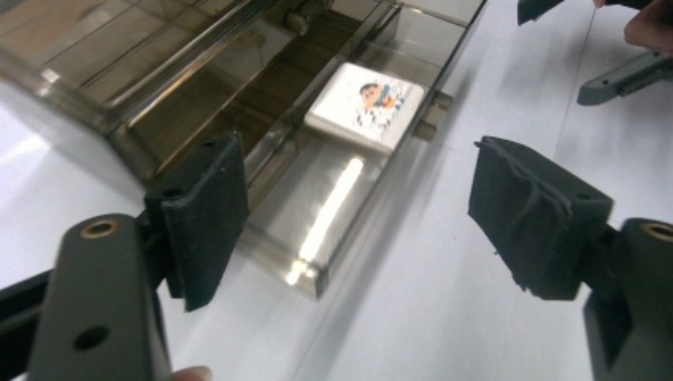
how far away is the spot at pixel [23, 156] from the camera in this shot
Reply in plain English.
Roughly 0.23 m.
When you look at this picture and think about how far things are from the camera, which would you say is nearer, the spot at pixel [449, 135] or the spot at pixel [192, 132]? Reply in plain English.
Should be the spot at pixel [192, 132].
How far does the drawer at [318, 230] lie from the point of view of this shot? Reply in plain English.
Estimated at 0.21 m.
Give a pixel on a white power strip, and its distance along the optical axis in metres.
I don't see any white power strip in this image.
